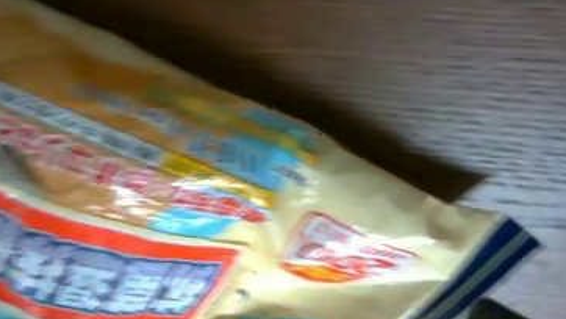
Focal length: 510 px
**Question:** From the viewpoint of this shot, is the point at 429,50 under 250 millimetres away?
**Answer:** Yes.

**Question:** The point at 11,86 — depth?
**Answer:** 116 millimetres.

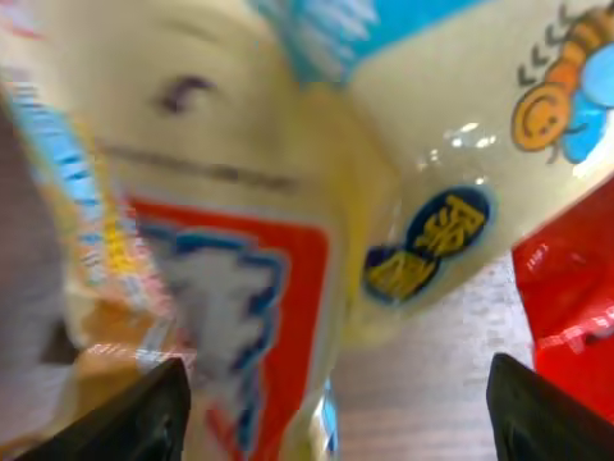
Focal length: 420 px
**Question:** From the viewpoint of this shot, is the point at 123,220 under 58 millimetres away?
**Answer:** No.

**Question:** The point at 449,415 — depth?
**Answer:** 167 millimetres.

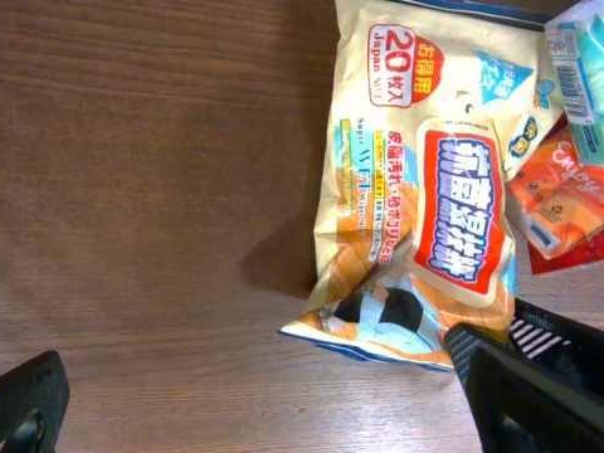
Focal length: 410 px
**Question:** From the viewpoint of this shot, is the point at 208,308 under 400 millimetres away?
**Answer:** Yes.

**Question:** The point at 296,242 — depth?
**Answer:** 257 millimetres.

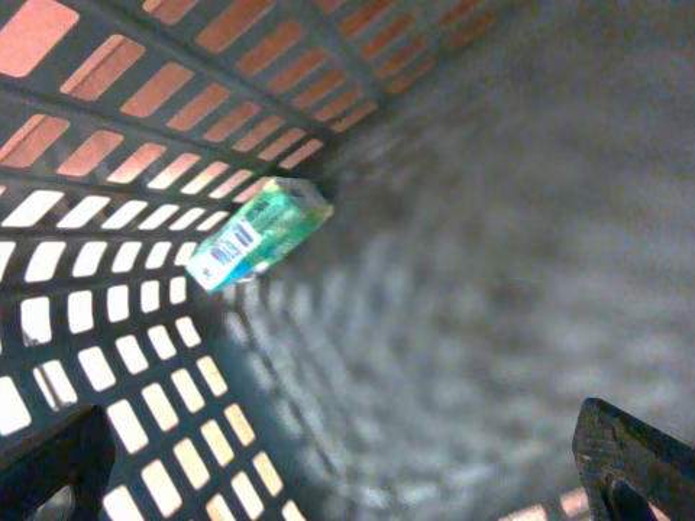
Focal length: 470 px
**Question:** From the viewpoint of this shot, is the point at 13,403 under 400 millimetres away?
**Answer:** Yes.

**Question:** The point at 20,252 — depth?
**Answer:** 197 millimetres.

